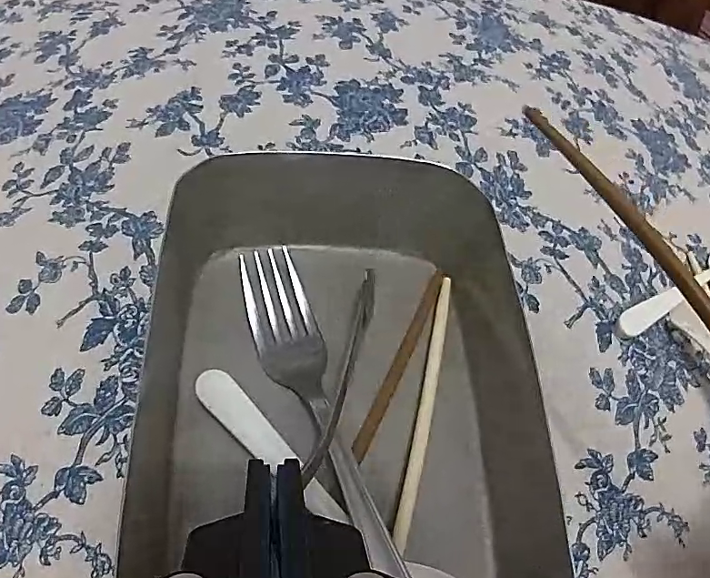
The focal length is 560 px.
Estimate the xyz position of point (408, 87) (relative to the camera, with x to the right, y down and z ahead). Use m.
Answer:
(0.039, -0.135, 0.358)

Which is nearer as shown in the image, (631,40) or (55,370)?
(55,370)

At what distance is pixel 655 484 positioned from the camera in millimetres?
208

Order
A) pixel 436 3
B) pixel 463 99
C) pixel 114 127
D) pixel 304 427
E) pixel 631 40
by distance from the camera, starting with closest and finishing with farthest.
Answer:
pixel 304 427 → pixel 114 127 → pixel 463 99 → pixel 436 3 → pixel 631 40

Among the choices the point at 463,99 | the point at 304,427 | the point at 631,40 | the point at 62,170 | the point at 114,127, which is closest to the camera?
the point at 304,427

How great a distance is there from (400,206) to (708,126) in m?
0.376

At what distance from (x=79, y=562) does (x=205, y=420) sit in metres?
0.071

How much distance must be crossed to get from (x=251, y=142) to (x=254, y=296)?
0.113 m

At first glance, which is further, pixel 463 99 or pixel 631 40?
pixel 631 40

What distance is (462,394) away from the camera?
0.721 ft

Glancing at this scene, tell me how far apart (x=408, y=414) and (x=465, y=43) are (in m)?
0.332

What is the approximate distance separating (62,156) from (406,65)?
24.0 centimetres

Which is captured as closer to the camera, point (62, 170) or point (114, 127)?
point (62, 170)

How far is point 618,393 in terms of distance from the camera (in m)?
0.233

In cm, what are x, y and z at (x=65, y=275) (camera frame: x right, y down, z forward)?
(-13.1, -0.8, 23.1)

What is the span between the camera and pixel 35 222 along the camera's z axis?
0.250 m

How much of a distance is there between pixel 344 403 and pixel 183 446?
0.062 meters

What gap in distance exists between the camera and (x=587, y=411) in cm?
22.5

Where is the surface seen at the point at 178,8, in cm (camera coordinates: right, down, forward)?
(-13.8, -23.8, 41.0)

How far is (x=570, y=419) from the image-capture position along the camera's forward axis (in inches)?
8.74

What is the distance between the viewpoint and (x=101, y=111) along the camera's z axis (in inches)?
12.28

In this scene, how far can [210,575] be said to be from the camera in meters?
0.079

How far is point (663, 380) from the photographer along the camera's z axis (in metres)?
0.241
